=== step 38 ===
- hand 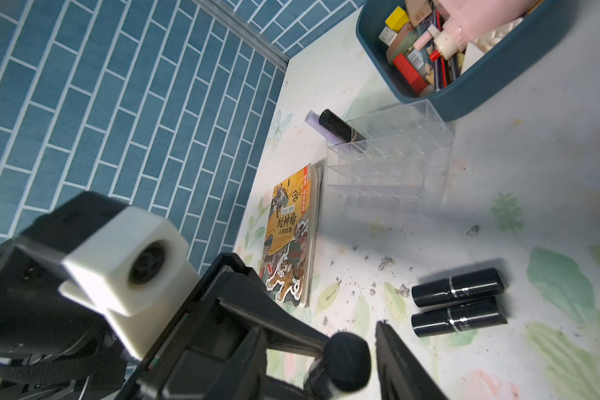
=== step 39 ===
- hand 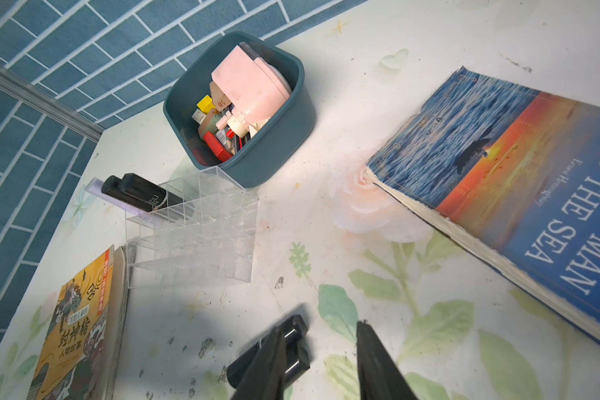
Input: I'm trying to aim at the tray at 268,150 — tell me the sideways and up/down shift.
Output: 55 millimeters to the left; 21 millimeters up
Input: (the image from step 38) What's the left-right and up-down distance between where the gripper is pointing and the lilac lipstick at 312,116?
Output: 5 millimeters to the left; 50 millimeters up
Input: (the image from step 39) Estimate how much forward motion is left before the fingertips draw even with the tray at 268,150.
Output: 198 millimeters
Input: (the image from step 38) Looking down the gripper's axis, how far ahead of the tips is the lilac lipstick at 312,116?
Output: 255 millimeters
